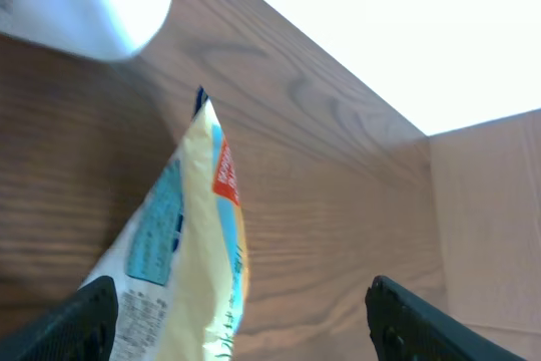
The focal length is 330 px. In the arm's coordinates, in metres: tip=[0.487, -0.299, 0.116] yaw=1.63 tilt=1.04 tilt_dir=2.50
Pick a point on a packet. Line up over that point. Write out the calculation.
Packet: at (173, 261)
Where the gripper would land: (75, 281)
Gap right in the image ≈ 0.012 m
Gap up in the image ≈ 0.011 m
Image right, in the arm's axes = (cos(yaw), sin(yaw)) = (cos(1.63), sin(1.63)) = (-0.059, 0.998)
Image up, in the arm's axes = (-sin(yaw), cos(yaw)) = (-0.998, -0.059)
Move = gap right × image right + gap up × image up = 0.012 × (-0.059, 0.998) + 0.011 × (-0.998, -0.059) = (-0.012, 0.011) m
Target = tip + move = (0.487, -0.299) + (-0.012, 0.011) = (0.475, -0.288) m
Length of the move = √((-0.012)² + 0.011²) = 0.016 m
Lined up already (within 0.02 m)? 0.016 < 0.02, so yes
